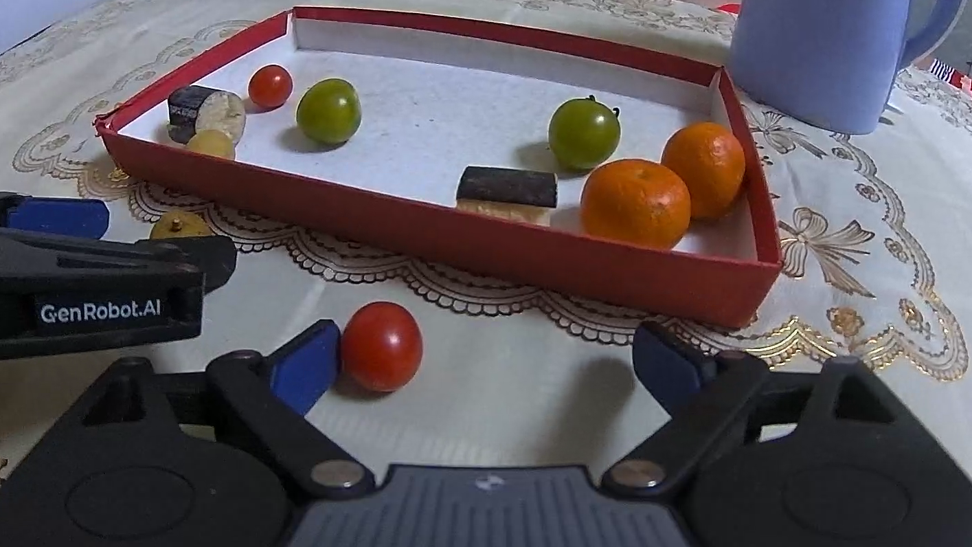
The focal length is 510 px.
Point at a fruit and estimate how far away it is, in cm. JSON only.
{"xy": [637, 202], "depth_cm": 18.4}
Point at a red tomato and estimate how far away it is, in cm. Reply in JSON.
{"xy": [382, 338], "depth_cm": 14.0}
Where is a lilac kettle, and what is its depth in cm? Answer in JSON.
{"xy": [824, 34], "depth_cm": 30.0}
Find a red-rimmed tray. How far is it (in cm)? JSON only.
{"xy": [454, 93], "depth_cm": 31.2}
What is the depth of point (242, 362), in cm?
8.7
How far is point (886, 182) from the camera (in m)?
0.266
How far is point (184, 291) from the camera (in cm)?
12.5
